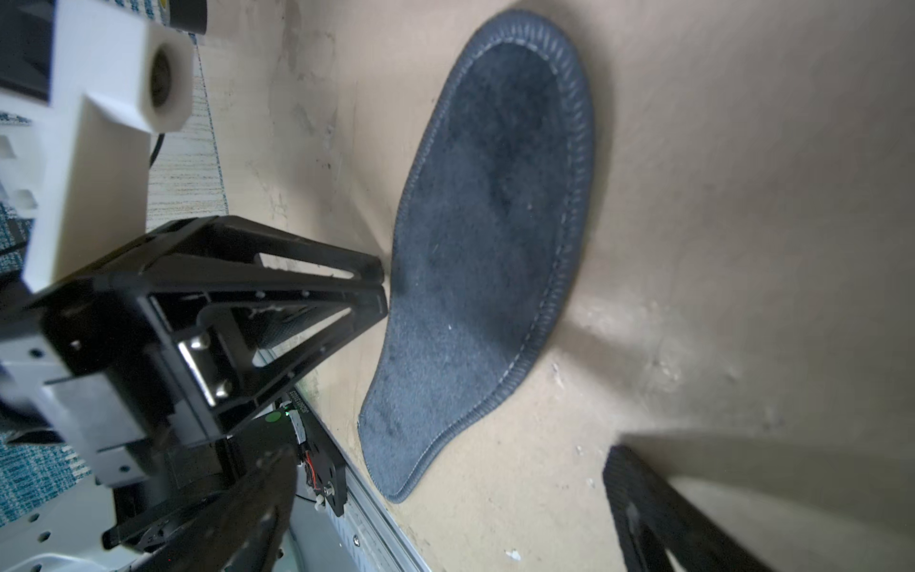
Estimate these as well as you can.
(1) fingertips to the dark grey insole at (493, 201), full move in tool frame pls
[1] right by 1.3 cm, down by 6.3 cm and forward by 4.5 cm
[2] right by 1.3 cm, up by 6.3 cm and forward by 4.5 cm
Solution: [2]
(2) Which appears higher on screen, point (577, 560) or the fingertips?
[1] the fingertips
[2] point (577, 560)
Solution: [1]
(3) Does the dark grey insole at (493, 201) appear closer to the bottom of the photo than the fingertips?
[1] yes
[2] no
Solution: [2]
